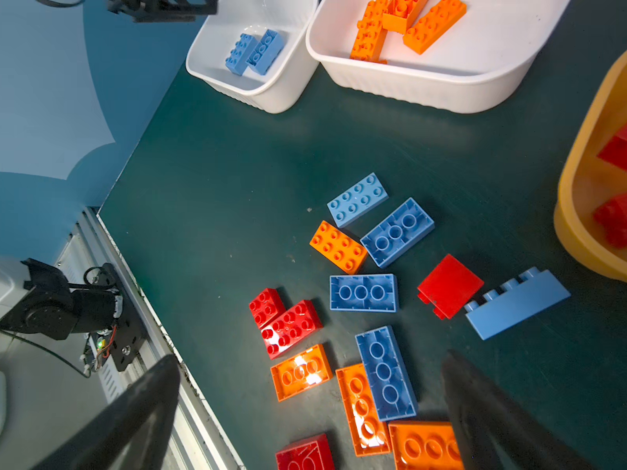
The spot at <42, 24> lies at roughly 41.9 cm from the camera.
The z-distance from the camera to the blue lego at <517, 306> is 20.5 cm.
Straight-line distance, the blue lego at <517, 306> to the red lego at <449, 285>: 4.5 cm.
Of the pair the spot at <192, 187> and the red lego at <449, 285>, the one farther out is the spot at <192, 187>.
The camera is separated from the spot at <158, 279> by 43.2 cm.
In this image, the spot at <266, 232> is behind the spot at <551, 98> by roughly 10.6 cm.
